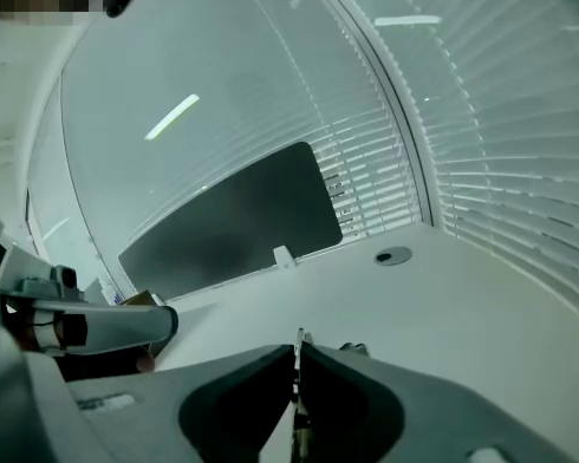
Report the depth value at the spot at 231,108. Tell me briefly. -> About 0.397 m from the camera.
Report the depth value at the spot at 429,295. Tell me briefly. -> About 0.163 m from the camera.
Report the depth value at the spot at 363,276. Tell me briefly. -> About 0.261 m from the camera.
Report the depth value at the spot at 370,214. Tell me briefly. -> About 0.398 m from the camera.
